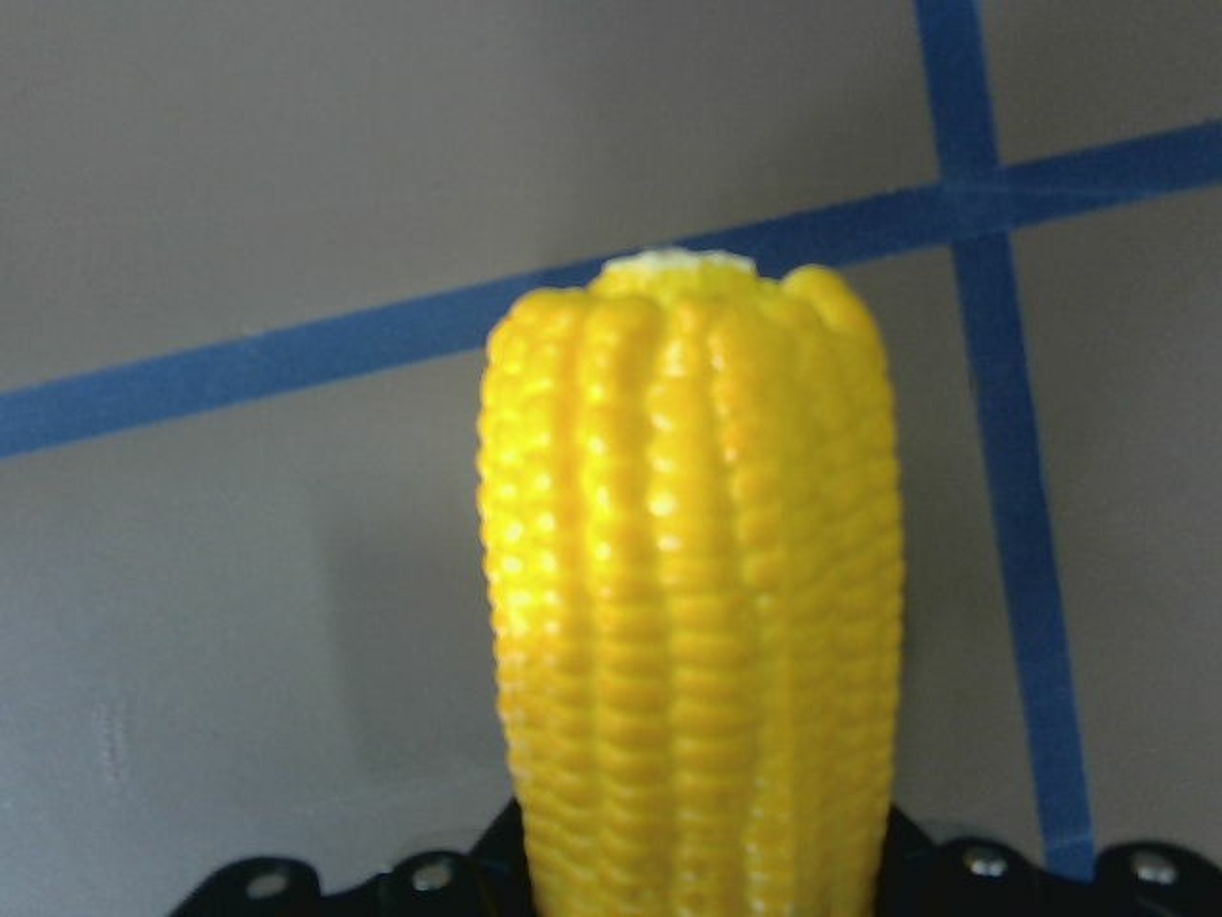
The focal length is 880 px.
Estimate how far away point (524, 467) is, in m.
0.102
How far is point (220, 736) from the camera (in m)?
0.153
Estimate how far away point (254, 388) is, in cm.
14.2
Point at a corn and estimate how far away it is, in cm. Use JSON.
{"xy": [690, 472], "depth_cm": 9.8}
